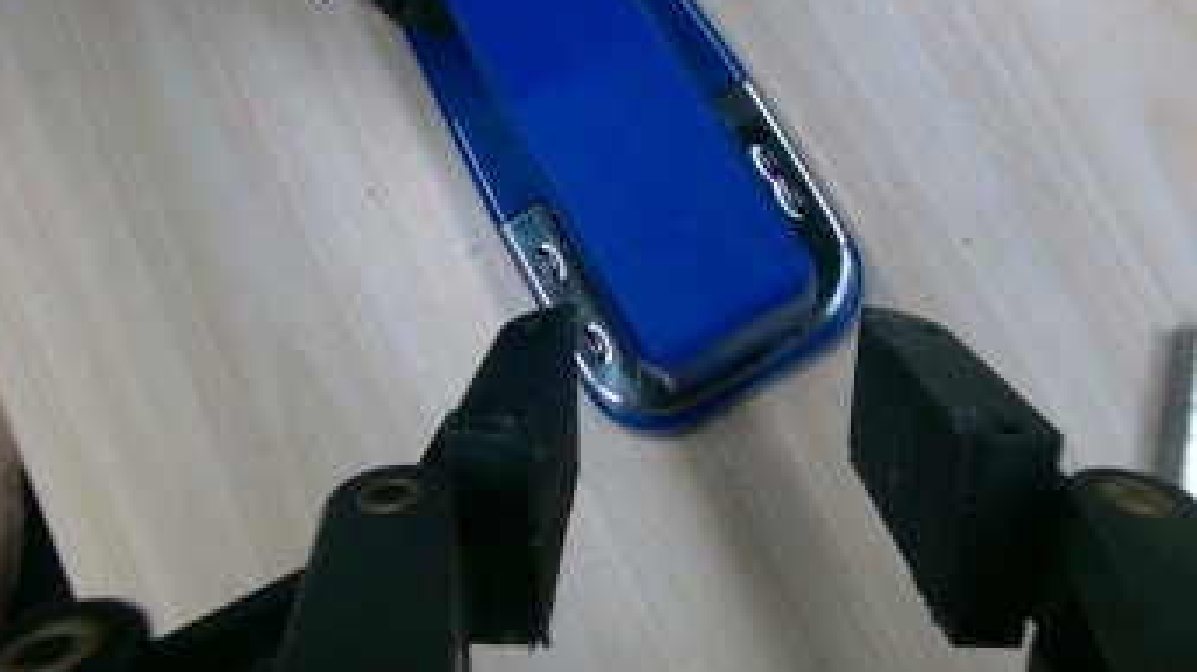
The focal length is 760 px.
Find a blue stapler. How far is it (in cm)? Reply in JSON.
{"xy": [663, 211], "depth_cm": 7.7}
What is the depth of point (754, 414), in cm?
14.7
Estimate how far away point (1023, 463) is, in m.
0.067
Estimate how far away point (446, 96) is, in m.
0.149
